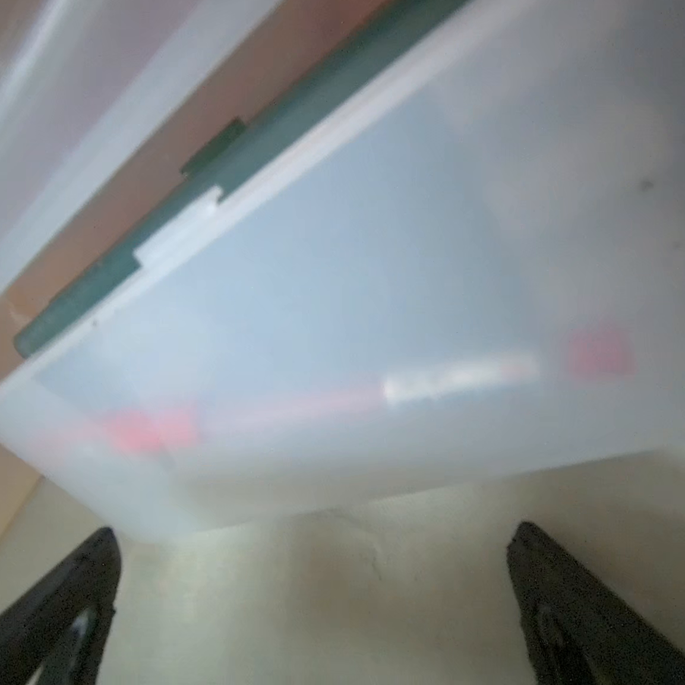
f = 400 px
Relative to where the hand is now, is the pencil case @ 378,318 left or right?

right

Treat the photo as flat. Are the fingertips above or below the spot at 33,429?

below

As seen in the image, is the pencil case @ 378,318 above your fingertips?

yes

